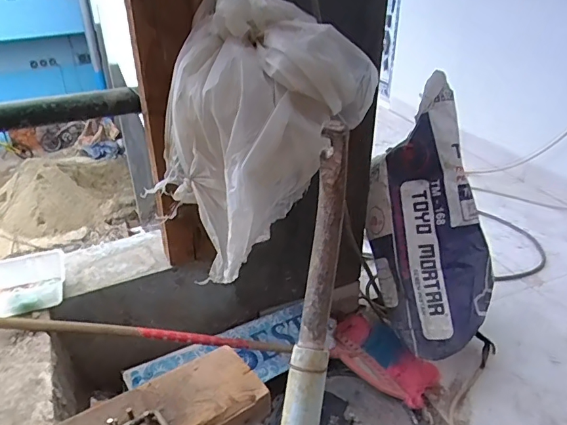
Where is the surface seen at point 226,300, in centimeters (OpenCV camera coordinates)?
(-12.7, 19.4, 101.6)

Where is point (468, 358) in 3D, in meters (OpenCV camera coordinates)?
(0.430, 0.338, 1.062)

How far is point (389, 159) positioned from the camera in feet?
3.193

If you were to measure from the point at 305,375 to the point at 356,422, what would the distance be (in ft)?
2.493

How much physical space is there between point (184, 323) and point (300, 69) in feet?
2.027

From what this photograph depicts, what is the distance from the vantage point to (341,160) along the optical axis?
25.7 centimetres

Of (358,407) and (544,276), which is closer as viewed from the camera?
(358,407)

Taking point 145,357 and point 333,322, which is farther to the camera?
point 333,322

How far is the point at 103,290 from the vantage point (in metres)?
0.859

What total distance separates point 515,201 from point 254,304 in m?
1.166

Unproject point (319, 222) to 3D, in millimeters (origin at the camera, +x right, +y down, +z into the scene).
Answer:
(21, 6, 273)

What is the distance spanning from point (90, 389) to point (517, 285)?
1.127 m

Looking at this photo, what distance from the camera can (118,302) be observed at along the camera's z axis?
88.2 centimetres

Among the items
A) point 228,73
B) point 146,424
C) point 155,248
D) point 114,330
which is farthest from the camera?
point 155,248

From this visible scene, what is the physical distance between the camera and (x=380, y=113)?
240.7cm

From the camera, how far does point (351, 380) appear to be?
100.1cm

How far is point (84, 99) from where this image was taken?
0.738 metres

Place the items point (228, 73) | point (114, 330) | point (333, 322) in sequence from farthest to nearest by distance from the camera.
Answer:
point (333, 322)
point (114, 330)
point (228, 73)

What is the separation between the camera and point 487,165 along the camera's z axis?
6.402 feet

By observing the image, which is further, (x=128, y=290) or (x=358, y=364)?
(x=358, y=364)

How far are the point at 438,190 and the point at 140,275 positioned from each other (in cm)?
61.3

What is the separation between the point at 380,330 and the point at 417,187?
1.351 feet

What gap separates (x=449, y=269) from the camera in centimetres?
92.0
